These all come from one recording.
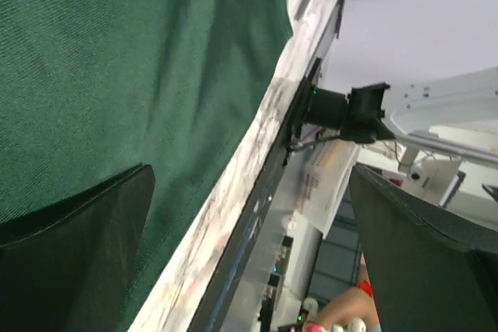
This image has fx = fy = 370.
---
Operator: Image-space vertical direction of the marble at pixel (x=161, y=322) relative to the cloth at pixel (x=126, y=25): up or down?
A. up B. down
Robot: B. down
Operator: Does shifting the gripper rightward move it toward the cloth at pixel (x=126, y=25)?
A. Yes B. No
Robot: B. No
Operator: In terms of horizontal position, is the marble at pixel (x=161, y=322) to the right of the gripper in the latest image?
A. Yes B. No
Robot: B. No
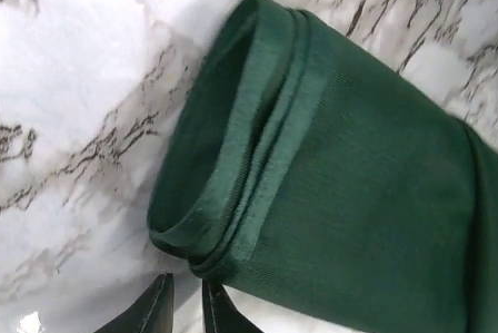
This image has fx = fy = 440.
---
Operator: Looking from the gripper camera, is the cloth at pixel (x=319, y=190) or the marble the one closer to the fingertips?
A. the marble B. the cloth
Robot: B. the cloth
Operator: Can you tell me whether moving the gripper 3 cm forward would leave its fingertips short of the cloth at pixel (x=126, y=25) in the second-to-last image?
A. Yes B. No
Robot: B. No
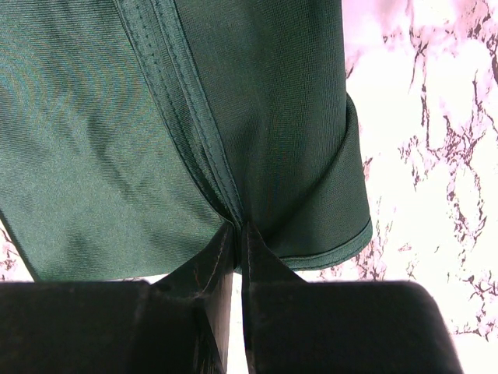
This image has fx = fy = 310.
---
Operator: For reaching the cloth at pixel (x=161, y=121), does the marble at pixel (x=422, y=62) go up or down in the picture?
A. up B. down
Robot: B. down
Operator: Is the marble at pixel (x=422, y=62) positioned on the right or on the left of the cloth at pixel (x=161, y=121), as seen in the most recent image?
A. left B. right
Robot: B. right
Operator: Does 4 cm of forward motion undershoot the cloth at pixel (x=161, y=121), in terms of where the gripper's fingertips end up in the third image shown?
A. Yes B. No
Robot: B. No
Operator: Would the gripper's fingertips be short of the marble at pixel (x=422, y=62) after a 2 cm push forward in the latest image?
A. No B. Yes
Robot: B. Yes
